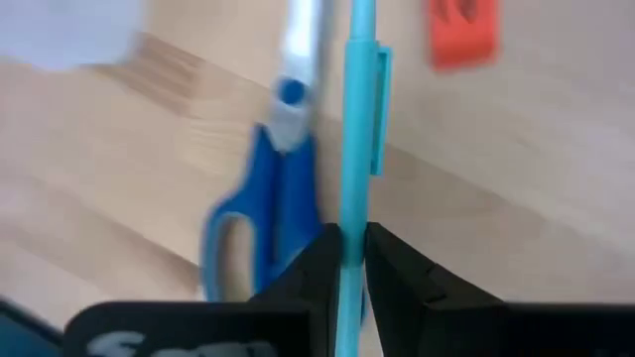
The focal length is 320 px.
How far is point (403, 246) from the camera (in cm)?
8.5
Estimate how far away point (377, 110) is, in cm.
9.7
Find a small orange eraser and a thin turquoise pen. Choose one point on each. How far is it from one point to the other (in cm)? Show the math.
Small orange eraser: at (463, 29), depth ≈ 10.6 cm
Thin turquoise pen: at (356, 118), depth ≈ 8.9 cm
Gap across the image ≈ 5.0 cm
Depth gap = 10.6 − 8.9 = 1.7 cm
Straight-line distance = √(gap across the image² + depth gap²) = √(5.0² + 1.7²) = 5.3 cm
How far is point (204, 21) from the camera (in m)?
0.13
